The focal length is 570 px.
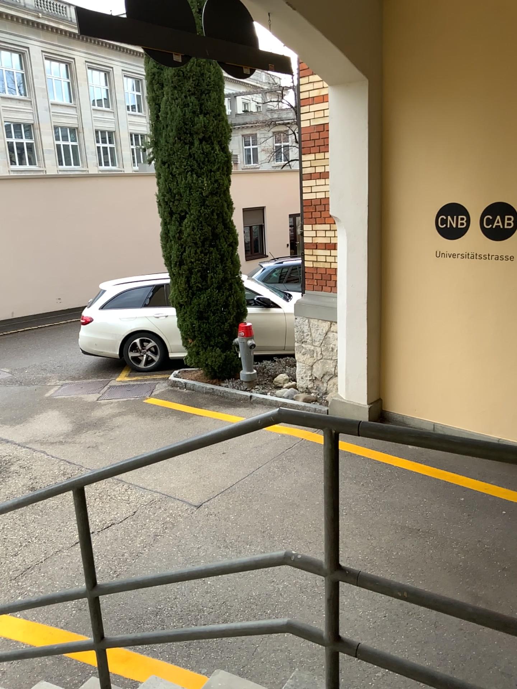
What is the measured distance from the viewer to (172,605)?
338 centimetres

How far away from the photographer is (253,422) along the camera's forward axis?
1.68 meters

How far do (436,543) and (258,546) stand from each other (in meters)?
1.23

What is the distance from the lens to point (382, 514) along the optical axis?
170 inches

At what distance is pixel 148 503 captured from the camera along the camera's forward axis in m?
4.68

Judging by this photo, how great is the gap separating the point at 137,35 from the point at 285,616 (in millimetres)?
3545

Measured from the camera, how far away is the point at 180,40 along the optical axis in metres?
3.78

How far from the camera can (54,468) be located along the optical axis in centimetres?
472

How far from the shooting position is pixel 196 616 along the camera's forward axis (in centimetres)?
331

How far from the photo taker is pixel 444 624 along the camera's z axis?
3281 millimetres

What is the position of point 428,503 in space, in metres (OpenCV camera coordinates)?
(1.33, 1.29, 4.44)

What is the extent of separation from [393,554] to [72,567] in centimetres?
220

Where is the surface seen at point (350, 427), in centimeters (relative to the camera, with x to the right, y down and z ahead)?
(24, 24, 148)

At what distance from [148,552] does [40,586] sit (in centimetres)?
71

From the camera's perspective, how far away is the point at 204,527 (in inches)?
168

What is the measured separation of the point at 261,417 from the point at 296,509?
3027 mm

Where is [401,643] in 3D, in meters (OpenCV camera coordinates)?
(0.79, 1.68, 3.14)
